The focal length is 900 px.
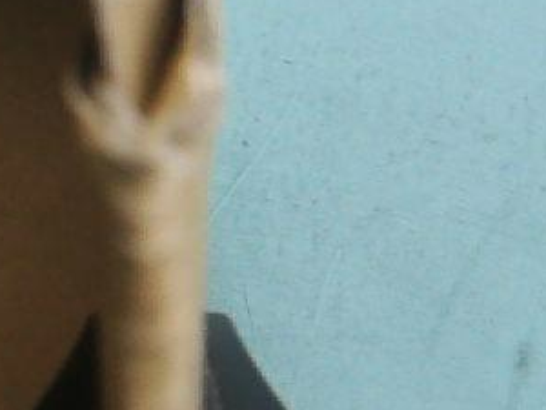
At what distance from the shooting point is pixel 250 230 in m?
0.309

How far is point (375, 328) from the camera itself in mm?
316

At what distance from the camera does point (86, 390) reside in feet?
0.312

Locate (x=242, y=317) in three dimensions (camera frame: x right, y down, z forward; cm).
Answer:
(-1.0, 3.8, 30.6)

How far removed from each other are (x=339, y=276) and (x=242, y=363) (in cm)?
21.2

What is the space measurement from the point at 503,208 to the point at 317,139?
0.069m

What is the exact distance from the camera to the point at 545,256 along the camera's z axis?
1.084ft

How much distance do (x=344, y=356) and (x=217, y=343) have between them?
20.8 centimetres

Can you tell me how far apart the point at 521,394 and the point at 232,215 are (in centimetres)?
11.4

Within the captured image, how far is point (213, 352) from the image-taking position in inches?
4.27

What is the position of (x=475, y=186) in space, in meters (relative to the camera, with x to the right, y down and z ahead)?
(0.070, -0.007, 0.327)

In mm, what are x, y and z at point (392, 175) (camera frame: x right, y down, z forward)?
(41, -10, 321)

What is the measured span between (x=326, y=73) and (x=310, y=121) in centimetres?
1.8

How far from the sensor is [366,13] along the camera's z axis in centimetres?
32.4

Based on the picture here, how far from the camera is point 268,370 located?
307mm

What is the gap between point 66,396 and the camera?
94mm

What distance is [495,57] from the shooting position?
0.333 metres

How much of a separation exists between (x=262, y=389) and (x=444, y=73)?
24.7cm
